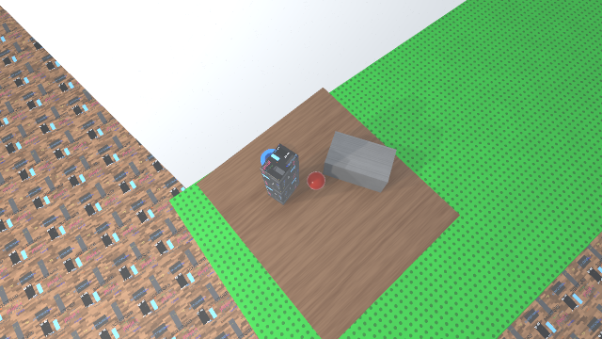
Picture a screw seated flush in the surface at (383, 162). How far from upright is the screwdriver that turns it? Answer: 0°.
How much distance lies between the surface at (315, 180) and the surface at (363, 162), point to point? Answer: 4.2 inches.
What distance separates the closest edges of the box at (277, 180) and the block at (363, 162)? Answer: 2.3 inches.
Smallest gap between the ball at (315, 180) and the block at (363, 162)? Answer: 0.3 inches.
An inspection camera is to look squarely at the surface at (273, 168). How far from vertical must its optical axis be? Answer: 0°.
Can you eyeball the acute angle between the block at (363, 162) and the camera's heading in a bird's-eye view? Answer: 70°.
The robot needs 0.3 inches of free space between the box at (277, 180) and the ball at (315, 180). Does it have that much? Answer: Yes.
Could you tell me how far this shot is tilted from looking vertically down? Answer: 21°.
